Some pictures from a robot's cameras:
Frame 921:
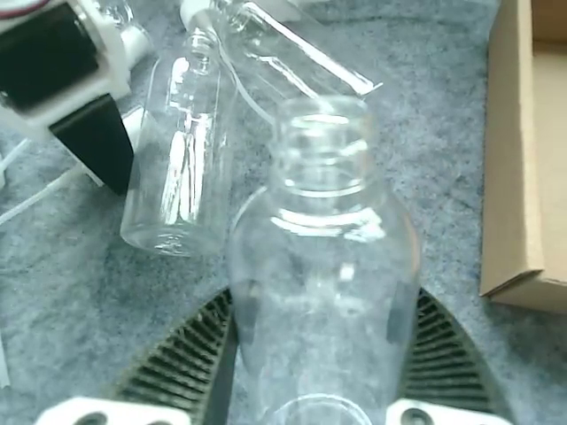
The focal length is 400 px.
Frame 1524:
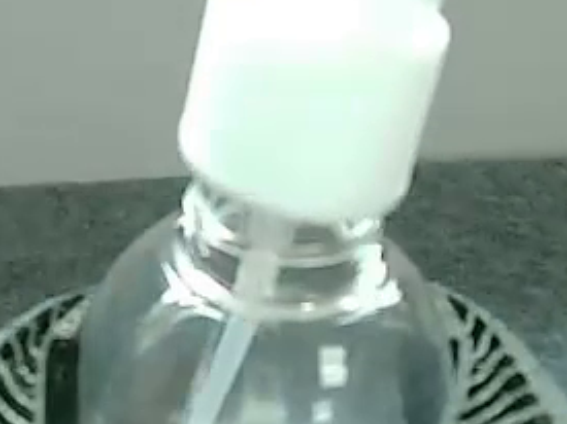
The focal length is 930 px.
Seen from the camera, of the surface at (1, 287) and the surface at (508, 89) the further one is the surface at (508, 89).
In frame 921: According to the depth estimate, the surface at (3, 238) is 19.2 centimeters from the camera.
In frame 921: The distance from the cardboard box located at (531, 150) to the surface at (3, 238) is 23.3 centimeters.
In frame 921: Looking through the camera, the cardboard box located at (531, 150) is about 14.7 centimeters away.
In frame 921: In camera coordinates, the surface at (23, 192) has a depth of 20.2 centimeters.
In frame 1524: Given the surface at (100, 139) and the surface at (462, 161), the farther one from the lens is the surface at (462, 161).
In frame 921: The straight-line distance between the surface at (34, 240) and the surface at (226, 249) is 9.3 centimeters.
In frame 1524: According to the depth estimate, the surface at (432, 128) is 39.7 centimeters from the camera.
